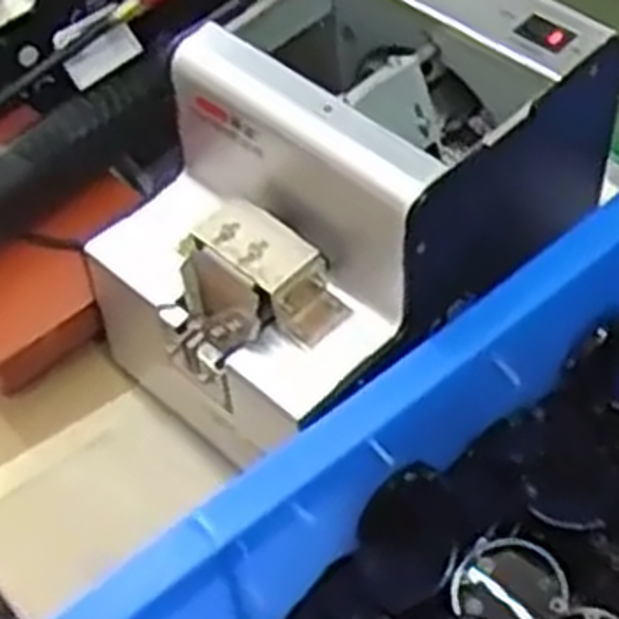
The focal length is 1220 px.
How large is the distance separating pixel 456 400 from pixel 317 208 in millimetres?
93

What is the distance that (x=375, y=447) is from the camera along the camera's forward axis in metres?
0.43

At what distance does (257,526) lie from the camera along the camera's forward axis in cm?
40.9

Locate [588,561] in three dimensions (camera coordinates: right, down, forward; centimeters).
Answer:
(9.7, 8.7, 43.3)

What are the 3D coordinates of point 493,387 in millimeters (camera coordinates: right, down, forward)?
(70, 29, 468)

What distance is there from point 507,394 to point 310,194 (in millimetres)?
109

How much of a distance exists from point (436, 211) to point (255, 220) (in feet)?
0.24

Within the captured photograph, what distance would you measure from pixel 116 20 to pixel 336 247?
189mm

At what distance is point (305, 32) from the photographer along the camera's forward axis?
1.673 ft

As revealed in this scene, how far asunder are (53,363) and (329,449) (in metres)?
0.16

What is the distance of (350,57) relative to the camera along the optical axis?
528 millimetres

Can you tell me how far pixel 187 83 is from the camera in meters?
0.47

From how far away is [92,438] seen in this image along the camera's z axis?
1.730 feet

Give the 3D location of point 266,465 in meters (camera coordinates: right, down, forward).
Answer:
(-0.014, 0.052, 0.415)

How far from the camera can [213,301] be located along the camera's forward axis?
45.9 centimetres

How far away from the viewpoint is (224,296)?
18.02 inches

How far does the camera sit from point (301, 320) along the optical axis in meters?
0.46
